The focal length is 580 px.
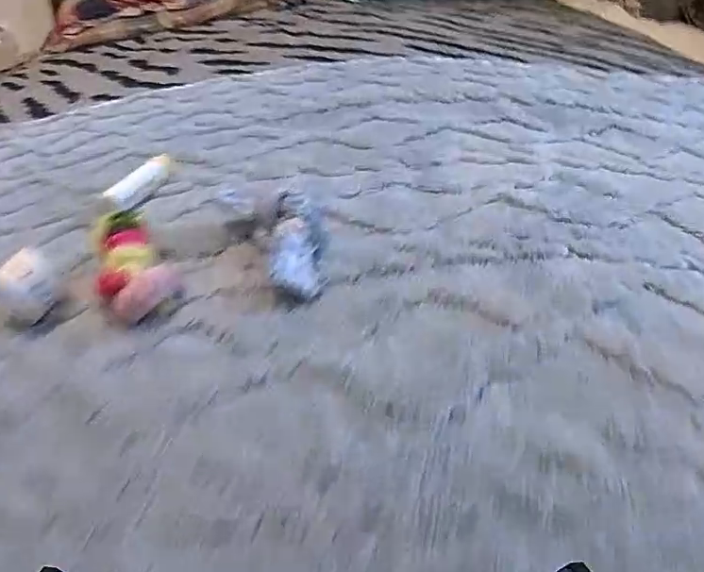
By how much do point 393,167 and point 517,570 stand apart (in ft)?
0.886

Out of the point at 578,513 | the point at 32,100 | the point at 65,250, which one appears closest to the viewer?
the point at 578,513

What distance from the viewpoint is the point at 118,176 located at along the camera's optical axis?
409 mm

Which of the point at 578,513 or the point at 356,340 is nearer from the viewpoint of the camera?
the point at 578,513

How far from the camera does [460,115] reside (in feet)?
1.454

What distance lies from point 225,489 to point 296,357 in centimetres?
6.2

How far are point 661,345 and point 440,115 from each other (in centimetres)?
29.3

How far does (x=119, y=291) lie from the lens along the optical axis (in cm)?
24.3

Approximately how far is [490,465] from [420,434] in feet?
0.079

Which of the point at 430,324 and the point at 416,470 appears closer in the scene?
the point at 416,470

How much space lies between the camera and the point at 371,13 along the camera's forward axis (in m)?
1.107

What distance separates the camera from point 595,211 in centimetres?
29.9

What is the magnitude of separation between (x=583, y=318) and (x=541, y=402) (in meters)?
0.053

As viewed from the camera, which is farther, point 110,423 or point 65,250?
point 65,250

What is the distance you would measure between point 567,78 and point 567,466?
1.751 ft

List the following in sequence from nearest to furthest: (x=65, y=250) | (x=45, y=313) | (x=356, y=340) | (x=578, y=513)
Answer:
(x=578, y=513)
(x=356, y=340)
(x=45, y=313)
(x=65, y=250)

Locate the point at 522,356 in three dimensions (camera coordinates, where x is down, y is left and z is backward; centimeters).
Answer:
(2.3, -6.0, -19.8)

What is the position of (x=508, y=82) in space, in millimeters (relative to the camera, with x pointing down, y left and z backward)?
(-204, -152, -536)

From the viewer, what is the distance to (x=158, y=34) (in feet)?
4.212

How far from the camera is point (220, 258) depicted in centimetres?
28.0

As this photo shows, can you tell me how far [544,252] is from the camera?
0.259 m

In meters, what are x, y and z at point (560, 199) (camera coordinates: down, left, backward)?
(-0.052, -0.116, -0.311)

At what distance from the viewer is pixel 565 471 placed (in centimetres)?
15.4
